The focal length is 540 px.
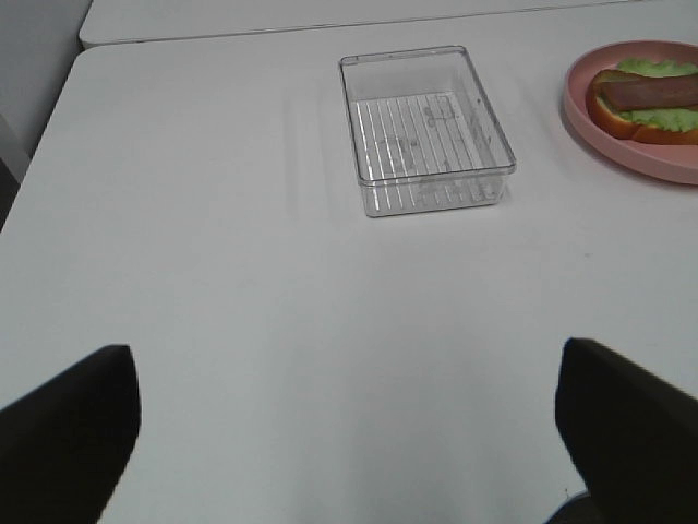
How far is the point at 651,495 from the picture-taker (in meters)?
0.089

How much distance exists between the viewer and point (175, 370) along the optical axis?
0.392 m

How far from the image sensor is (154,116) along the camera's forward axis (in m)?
0.589

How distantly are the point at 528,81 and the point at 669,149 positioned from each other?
0.535ft

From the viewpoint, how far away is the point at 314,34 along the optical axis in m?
0.688

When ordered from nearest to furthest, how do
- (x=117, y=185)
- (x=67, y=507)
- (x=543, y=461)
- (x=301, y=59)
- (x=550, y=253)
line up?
(x=67, y=507) < (x=543, y=461) < (x=550, y=253) < (x=117, y=185) < (x=301, y=59)

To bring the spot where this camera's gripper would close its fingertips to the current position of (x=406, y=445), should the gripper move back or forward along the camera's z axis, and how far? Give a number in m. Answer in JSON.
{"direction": "forward", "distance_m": 0.229}

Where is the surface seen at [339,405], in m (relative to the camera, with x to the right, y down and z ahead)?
(-0.005, 0.114, 0.369)

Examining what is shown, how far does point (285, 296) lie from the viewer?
1.412ft

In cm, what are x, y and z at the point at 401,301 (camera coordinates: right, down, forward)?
(4.3, 5.0, 42.3)

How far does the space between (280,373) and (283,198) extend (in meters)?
0.179

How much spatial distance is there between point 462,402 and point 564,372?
0.264 metres

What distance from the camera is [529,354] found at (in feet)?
1.275

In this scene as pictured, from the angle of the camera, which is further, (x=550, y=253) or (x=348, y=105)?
(x=348, y=105)

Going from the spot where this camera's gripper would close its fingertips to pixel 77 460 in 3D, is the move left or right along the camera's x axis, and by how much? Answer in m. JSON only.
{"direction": "left", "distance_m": 0.047}

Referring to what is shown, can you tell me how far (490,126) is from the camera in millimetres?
501

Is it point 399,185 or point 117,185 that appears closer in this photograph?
point 399,185

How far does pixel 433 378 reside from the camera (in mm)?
380

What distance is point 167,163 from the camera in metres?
0.540

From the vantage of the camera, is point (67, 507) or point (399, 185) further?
point (399, 185)

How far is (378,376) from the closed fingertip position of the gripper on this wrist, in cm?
27.0

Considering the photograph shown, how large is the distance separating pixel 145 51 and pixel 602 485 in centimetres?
70.1

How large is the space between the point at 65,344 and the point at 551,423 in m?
0.352

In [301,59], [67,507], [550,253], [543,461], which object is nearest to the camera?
[67,507]

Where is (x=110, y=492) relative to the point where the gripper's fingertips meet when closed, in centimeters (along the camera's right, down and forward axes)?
(-4.7, 2.0, -1.1)

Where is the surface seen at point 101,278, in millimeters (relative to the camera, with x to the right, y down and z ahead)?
(-203, 34, 449)

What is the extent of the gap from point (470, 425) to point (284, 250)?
20.5cm
